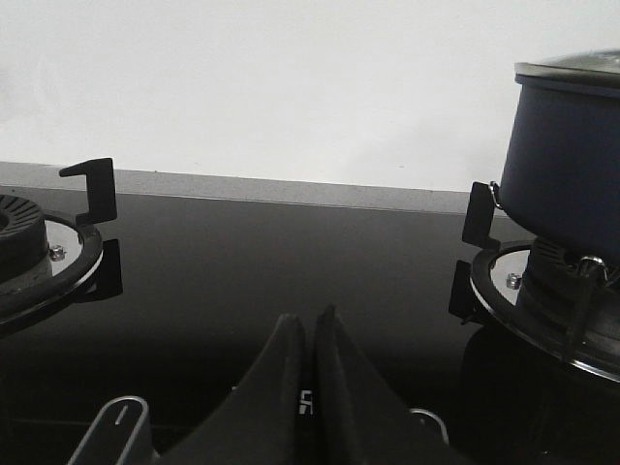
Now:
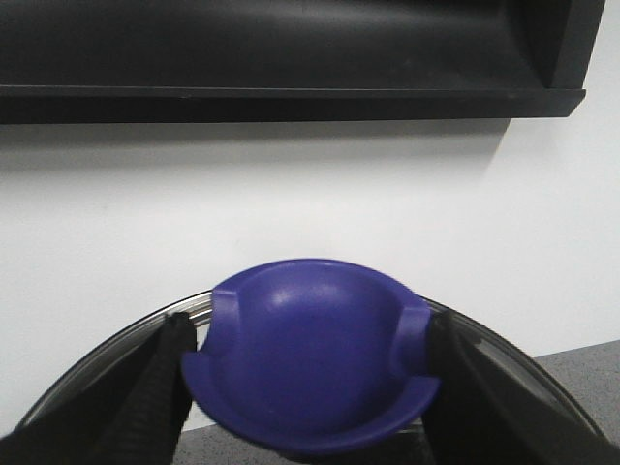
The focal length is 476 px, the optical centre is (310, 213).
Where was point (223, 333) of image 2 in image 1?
moved
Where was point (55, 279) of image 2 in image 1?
[320, 22]
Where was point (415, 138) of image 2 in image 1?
out of view
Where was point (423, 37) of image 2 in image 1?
out of view
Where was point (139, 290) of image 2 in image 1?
[373, 45]
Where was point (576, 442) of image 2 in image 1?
on the gripper
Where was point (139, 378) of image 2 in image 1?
on the gripper
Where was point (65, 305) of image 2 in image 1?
[321, 47]
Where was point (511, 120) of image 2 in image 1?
out of view
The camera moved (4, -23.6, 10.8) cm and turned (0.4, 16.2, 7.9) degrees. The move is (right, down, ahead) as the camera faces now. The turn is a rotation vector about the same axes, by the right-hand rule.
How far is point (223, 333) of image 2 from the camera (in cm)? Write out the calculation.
Same point in image 1: it moved, so can't triangulate
Depth by eye ≈ 11.4 cm
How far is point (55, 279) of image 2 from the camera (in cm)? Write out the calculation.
Same point in image 1: (320, 22)
Lens distortion: small
With the camera's turn undone = (320, 22) rotated by (-0.4, -16.2, -7.9) degrees = (155, 28)
Disparity in y = 28 − 279 = -251 px
Pixels from centre = 28 − 213 = -185 px
Depth = (focal length × move down − pixels from centre × move ahead) ÷ disparity = (476 × (-23.6) − (-185) × 10.8) ÷ (-251) = (-11233.6 − (-1998)) ÷ (-251) = -9235.6 ÷ (-251) = 36.8 cm
